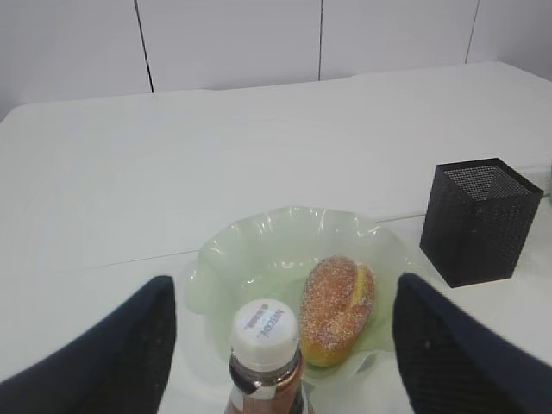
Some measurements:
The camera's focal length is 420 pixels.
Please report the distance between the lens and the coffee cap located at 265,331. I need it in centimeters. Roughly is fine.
20

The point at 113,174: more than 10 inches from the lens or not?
yes

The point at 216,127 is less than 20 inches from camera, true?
no

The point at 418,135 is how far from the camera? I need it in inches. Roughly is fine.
29

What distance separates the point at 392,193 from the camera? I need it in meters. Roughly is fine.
0.59

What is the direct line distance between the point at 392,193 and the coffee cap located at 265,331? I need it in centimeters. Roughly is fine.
43

